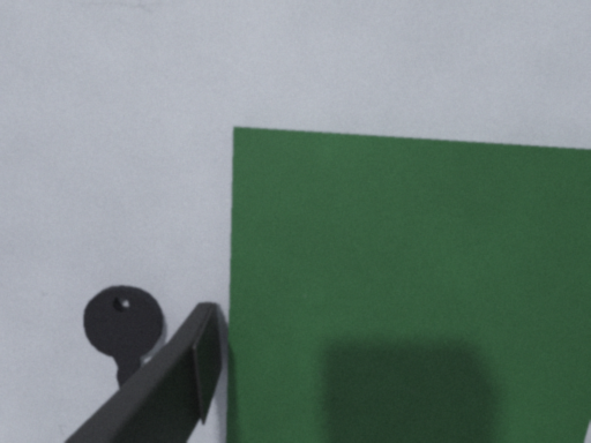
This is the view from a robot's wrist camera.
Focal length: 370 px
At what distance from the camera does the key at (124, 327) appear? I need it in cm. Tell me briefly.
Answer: Approximately 9.5 cm.
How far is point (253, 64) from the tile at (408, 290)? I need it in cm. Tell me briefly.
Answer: Straight line: 6.5 cm.
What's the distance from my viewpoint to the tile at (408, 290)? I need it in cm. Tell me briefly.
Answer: Estimated at 9.2 cm.
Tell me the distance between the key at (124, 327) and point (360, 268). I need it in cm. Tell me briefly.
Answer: About 6.2 cm apart.
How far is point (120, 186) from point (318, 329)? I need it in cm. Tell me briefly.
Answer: Roughly 6.1 cm.
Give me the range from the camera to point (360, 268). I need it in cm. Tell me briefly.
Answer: Around 9.0 cm.
